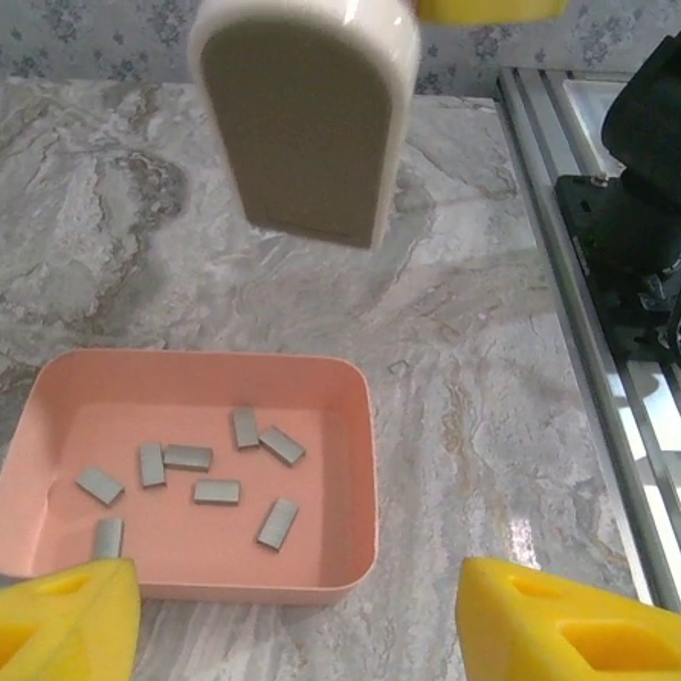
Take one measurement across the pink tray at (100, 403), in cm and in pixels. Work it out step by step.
Real size ~ 13.3 cm
Edges: (177, 597), (186, 353)
Size in pixels = sqrt((186 - 177)**2 + (597 - 353)**2) = 244 px
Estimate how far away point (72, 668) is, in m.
0.069
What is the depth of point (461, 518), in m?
0.325
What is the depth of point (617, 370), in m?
0.393
